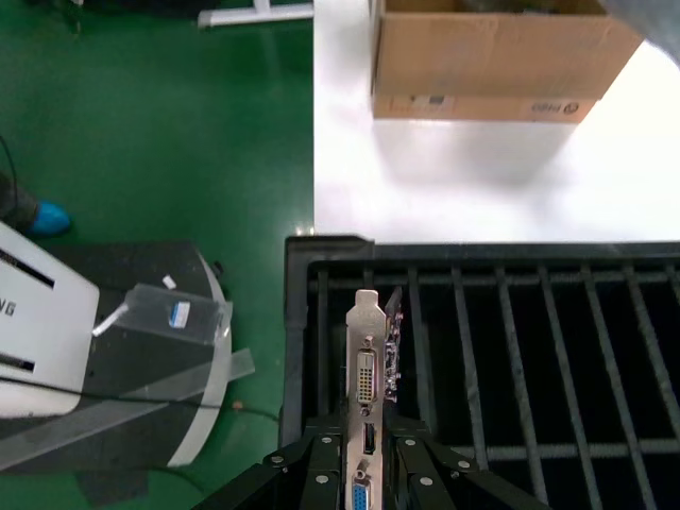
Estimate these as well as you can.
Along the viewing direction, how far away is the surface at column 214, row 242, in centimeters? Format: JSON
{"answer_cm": 130.2}
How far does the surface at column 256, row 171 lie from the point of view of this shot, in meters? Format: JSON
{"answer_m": 1.421}
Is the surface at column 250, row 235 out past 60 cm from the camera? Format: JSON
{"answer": true}
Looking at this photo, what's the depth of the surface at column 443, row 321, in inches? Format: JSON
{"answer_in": 16.4}
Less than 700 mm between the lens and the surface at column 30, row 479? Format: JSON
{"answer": false}
